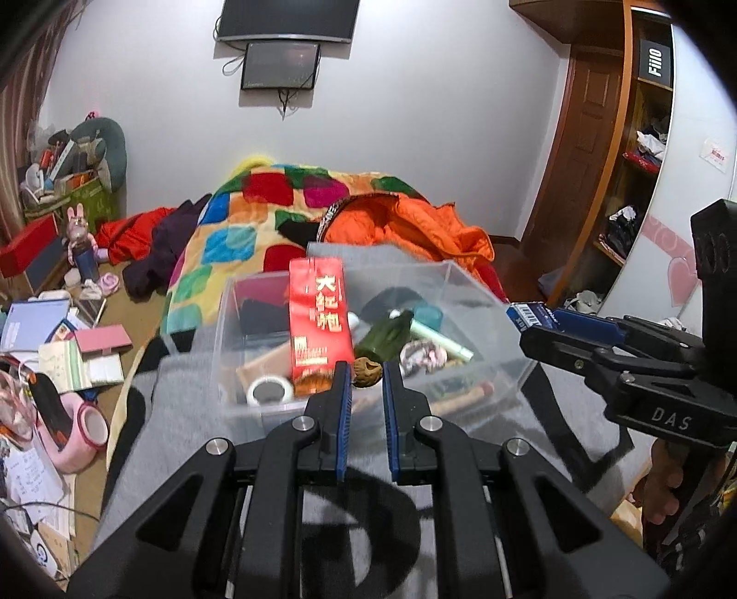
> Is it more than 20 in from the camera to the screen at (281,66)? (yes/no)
Yes.
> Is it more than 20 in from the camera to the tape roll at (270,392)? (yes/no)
No.
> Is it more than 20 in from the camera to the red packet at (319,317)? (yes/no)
No.
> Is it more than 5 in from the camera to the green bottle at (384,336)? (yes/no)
Yes.
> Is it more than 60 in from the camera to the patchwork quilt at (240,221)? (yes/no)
No.
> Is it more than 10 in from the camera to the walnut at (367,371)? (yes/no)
No.
